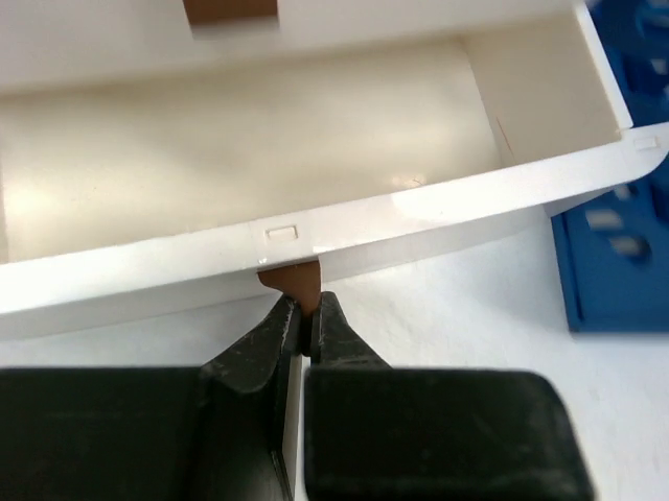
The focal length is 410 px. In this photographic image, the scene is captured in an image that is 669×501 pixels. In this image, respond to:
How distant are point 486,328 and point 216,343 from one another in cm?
12.7

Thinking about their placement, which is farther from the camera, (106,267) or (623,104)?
(623,104)

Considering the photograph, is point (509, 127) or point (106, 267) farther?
point (509, 127)

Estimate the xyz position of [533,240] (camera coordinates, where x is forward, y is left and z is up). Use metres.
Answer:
(0.208, -0.105, 0.007)

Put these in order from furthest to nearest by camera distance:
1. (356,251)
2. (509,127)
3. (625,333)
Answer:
(509,127)
(625,333)
(356,251)

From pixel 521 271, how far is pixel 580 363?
0.172 feet

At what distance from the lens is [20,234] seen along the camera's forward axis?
0.183 metres

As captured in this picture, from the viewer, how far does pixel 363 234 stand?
0.385 ft

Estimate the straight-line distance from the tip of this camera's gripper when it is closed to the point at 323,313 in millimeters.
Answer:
34

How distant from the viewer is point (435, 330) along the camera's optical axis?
19.4cm

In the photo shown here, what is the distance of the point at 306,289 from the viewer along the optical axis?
0.416 feet

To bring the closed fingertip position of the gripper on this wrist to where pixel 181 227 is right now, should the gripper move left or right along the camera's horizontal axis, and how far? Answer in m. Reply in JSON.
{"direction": "left", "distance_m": 0.062}

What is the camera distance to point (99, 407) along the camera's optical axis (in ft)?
0.105

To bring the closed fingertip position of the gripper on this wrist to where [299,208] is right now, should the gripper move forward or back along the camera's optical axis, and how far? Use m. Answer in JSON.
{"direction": "forward", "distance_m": 0.047}

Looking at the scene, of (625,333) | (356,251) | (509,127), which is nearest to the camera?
(356,251)

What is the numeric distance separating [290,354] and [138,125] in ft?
0.526

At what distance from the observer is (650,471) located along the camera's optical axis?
192mm

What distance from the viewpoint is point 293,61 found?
210mm

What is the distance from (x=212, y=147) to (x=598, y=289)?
7.34 inches

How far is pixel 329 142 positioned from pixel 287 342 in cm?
13.3

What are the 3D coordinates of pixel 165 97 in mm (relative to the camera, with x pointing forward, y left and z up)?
(201, 79, 77)

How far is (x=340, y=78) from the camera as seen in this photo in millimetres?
211

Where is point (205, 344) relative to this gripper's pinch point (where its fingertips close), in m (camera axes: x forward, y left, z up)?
(0.033, 0.049, -0.024)

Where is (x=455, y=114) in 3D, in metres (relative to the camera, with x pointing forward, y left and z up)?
(0.212, -0.067, 0.073)

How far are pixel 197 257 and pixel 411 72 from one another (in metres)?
0.163

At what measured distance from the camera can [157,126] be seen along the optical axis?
0.197 m
